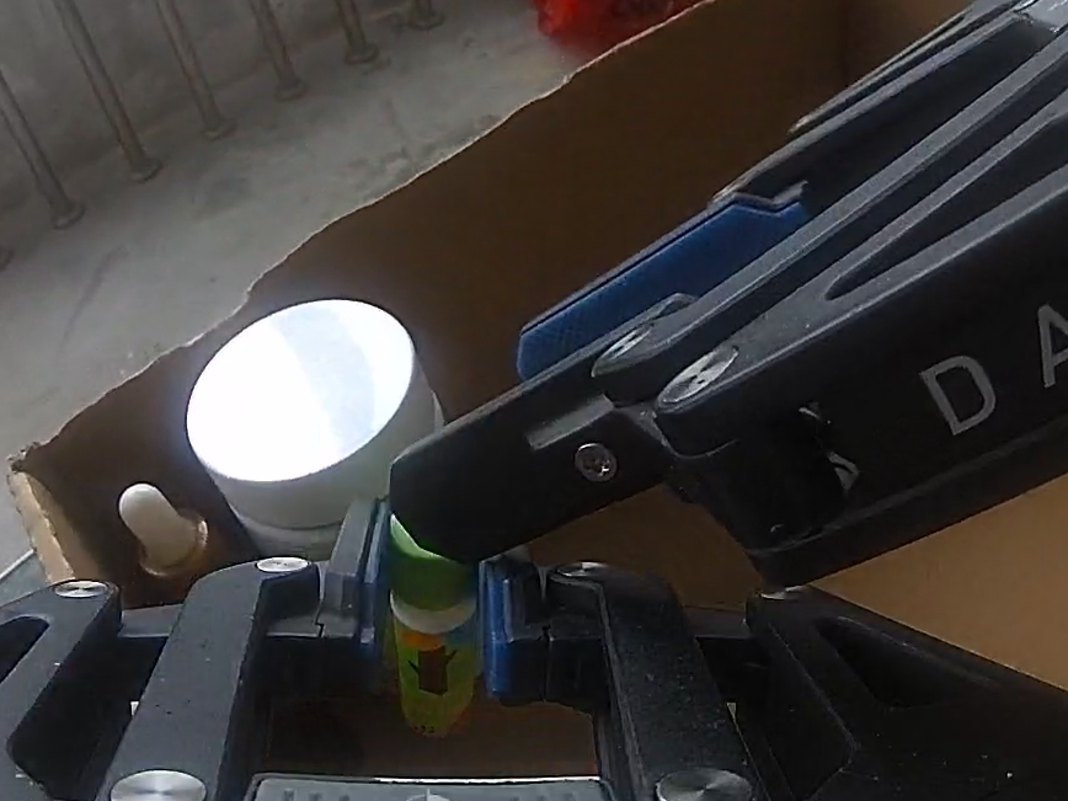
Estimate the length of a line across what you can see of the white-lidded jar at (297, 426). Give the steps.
Real size ≈ 4.7 cm
Edge pixels: (225, 497), (401, 325)
Size in the image = √((401 - 225)² + (497 - 325)²) = 246 px
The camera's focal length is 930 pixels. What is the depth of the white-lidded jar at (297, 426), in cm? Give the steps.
Depth = focal length · real size / size in the image = 930 · 4.7 / 246 = 17.8 cm
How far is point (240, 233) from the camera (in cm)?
121.7
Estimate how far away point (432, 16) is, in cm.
154.1
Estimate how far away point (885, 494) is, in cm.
7.5
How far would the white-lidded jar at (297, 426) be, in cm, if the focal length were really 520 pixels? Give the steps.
Depth = focal length · real size / size in the image = 520 · 4.7 / 246 = 9.9 cm
